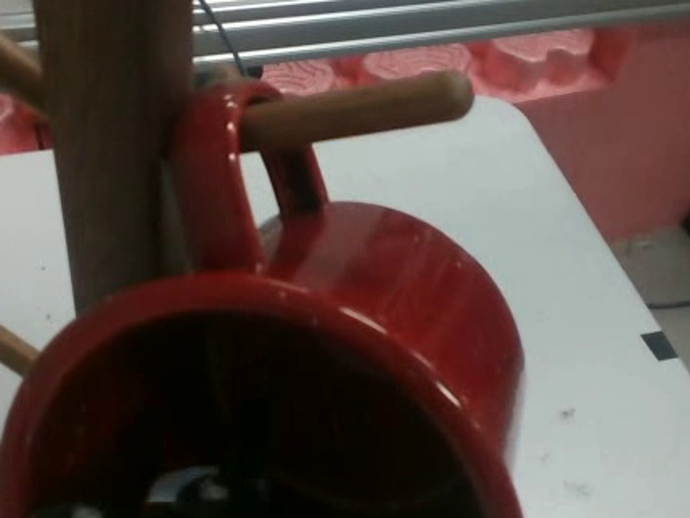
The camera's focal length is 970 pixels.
The surface at (x=608, y=60) vs the surface at (x=269, y=103): how much deeper into the scene is the first, in m? Roughly is fine.
0.86
If you measured from the camera, would the pegs at pixel (x=359, y=113) or the surface at (x=583, y=45) be closer?
pegs at pixel (x=359, y=113)
Based on this photo, what's the distance between the surface at (x=269, y=103) and the pegs at pixel (x=359, y=113), in m? Roughly is fine.
0.02
Estimate the distance between the camera and the surface at (x=571, y=467). Answer in m. Roughly is fine.
0.46
please estimate depth for the surface at (x=105, y=76)
Answer in m. Roughly is fine.
0.18
